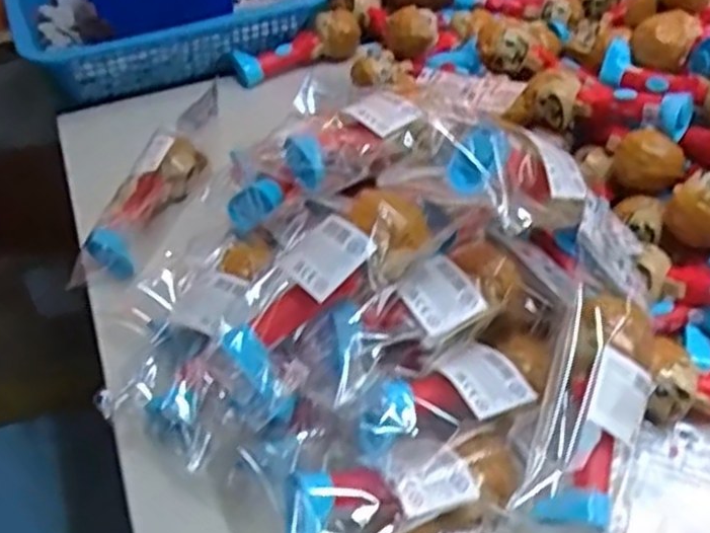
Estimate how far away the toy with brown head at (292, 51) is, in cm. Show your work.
Opposite edges: (231, 67), (360, 26)
Physical size ≈ 12.8 cm
Size in pixels = √((360 − 231)² + (67 − 26)²) = 135 px
Focal length ≈ 780 px
Distance = focal length × physical size / size in pixels = 780 × 12.8 / 135 = 74.0 cm
